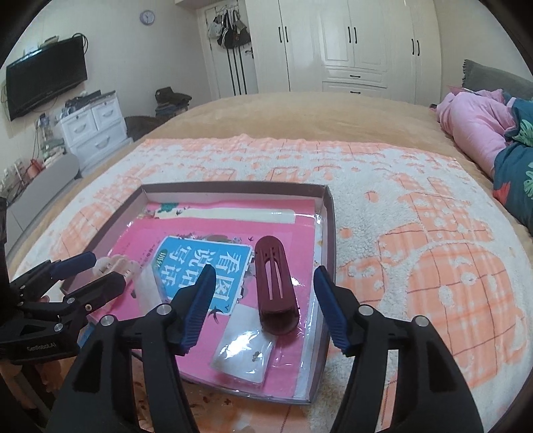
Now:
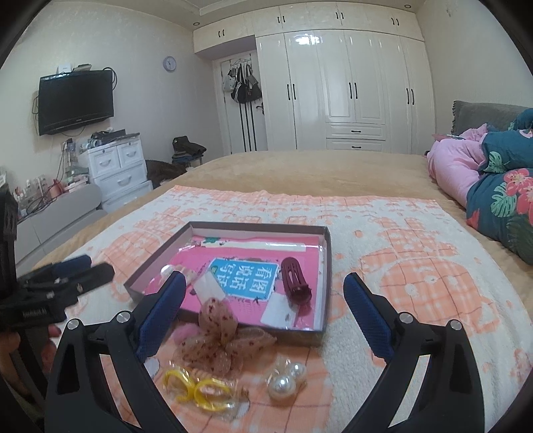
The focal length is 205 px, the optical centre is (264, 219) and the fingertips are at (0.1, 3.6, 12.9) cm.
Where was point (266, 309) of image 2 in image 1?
[224, 336]
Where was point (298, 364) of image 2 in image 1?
out of view
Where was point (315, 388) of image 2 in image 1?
out of view
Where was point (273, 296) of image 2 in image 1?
[238, 310]
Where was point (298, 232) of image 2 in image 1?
[284, 193]
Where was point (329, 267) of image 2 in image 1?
[331, 254]
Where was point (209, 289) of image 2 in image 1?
[148, 295]
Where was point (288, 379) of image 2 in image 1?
out of view
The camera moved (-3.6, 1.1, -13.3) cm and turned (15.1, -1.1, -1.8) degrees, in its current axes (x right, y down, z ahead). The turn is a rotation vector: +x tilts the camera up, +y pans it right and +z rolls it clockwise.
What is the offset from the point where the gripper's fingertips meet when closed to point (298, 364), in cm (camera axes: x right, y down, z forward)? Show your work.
Same point in image 1: out of view, so can't triangulate
Estimated depth ≈ 15.9 cm
Right of the camera ≈ 3.3 cm
Down from the camera ≈ 14.1 cm
Offset = (right, down, depth) − fingertips = (3.3, 14.1, 15.9) − (0.1, 3.6, 12.9) = (3.2, 10.5, 3.0) cm
Would closing now pinch that exact spot? no
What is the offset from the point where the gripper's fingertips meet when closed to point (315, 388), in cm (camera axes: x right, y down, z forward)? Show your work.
Same point in image 1: out of view, so can't triangulate
Estimated depth ≈ 14.8 cm
Right of the camera ≈ 5.2 cm
Down from the camera ≈ 17.0 cm
Offset = (right, down, depth) − fingertips = (5.2, 17.0, 14.8) − (0.1, 3.6, 12.9) = (5.1, 13.4, 1.9) cm
Would closing now pinch that exact spot? no
